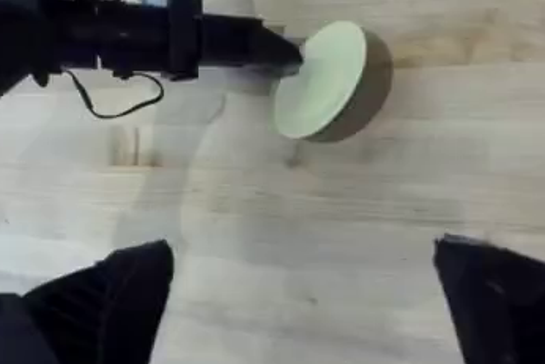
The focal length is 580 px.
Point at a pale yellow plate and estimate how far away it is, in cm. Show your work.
Pixel: (315, 92)
Endpoints: (285, 134), (358, 26)
Size in the image = √((358 - 285)² + (134 - 26)²) = 130 px
Real size ≈ 11.4 cm
Depth = focal length · real size / size in the image = 580 · 11.4 / 130 = 50.9 cm
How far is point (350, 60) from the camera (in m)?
0.496
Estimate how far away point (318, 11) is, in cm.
54.8
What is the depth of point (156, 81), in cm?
62.7
